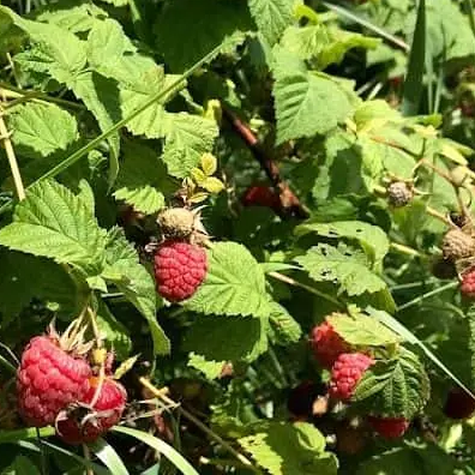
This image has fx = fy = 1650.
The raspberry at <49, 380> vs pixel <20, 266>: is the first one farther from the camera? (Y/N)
N
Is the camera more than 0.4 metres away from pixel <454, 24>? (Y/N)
Y
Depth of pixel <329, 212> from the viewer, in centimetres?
50.3 centimetres
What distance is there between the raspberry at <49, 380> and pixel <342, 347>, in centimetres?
12.8 centimetres
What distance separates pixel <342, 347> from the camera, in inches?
18.8 inches
